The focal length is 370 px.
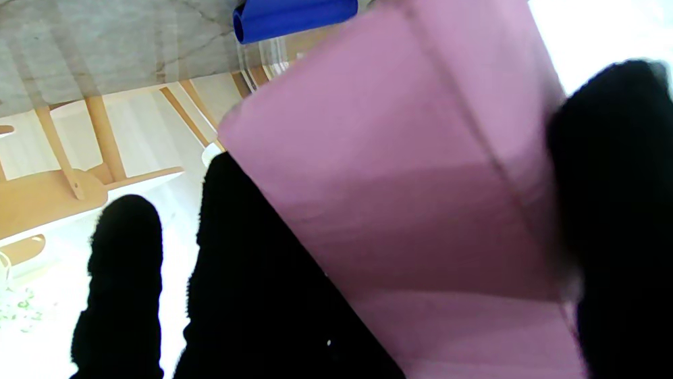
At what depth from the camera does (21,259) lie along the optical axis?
331mm

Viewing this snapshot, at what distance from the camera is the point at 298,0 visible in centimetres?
30.1

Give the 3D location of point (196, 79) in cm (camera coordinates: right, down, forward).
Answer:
(-19.2, -15.1, 49.7)

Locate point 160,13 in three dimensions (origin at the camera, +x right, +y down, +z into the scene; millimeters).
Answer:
(-125, -125, 256)

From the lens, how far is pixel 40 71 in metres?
0.279

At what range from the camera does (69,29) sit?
22.9cm

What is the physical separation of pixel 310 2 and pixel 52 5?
0.616 feet

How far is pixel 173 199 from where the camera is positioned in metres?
0.433

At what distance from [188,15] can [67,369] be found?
351mm

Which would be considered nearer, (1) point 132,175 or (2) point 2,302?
(2) point 2,302

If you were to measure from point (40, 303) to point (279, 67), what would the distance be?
446mm

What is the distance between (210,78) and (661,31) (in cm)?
147.4

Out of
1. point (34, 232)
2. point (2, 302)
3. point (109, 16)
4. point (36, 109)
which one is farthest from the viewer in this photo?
point (36, 109)

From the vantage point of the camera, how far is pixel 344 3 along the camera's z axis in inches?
13.35

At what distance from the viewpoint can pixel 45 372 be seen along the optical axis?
1.044ft

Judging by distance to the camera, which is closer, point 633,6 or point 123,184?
point 123,184

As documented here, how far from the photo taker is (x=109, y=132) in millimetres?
412
